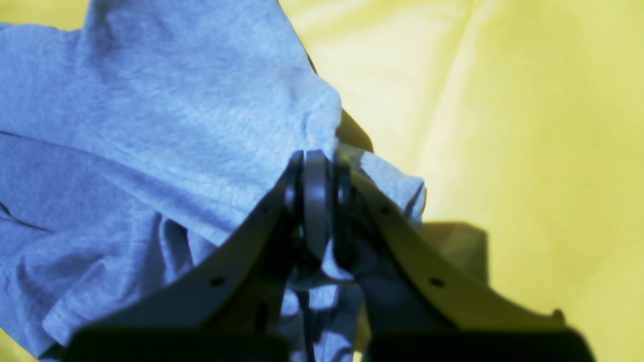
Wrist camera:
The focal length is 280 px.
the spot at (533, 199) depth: 7 inches
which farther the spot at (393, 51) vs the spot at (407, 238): the spot at (393, 51)
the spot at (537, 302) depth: 7 inches
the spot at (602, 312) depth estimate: 6 inches
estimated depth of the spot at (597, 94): 7 inches
